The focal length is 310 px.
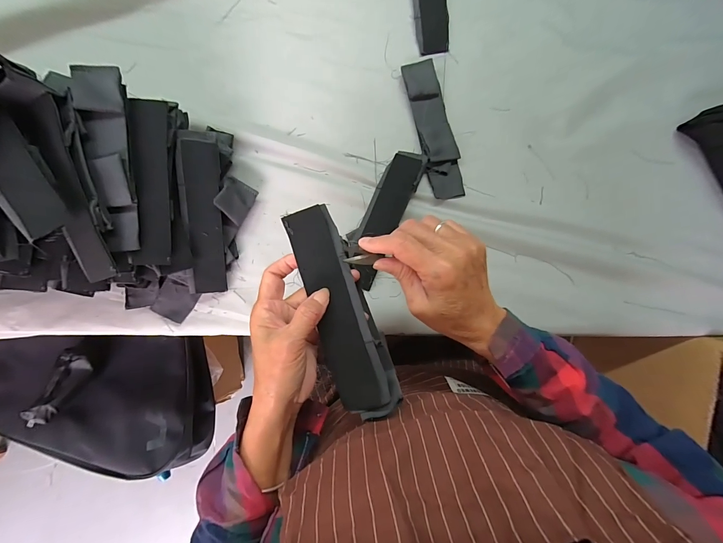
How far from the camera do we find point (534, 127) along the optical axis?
43.0 cm

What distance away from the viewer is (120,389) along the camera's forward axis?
0.71 m

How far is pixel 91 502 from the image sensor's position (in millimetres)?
1125

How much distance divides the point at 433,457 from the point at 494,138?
1.336ft

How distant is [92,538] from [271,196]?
5.125 ft

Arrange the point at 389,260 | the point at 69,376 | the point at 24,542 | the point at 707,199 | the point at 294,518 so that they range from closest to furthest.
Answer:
the point at 294,518 → the point at 389,260 → the point at 707,199 → the point at 69,376 → the point at 24,542

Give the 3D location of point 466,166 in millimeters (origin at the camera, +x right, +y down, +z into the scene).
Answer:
(146, -147, 430)

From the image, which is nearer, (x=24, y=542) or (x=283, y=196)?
(x=283, y=196)

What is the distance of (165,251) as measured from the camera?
0.35m

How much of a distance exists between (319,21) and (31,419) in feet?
3.03

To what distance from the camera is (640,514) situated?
0.17 meters

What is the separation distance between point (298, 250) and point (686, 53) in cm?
58.4

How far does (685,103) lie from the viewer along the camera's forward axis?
423 mm

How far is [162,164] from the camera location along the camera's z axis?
349 millimetres

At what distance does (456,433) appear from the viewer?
0.730ft

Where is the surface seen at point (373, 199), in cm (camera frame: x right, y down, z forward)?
(1.6, -9.6, 41.1)

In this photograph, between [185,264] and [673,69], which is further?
[673,69]

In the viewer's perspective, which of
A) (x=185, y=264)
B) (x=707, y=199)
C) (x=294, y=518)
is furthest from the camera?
(x=707, y=199)

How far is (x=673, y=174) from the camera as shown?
0.41m

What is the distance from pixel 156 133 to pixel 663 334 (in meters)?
0.68

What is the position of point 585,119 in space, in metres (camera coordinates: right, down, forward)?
(0.309, -0.210, 0.423)

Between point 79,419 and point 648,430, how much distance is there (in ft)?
3.23

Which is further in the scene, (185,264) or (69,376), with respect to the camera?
(69,376)
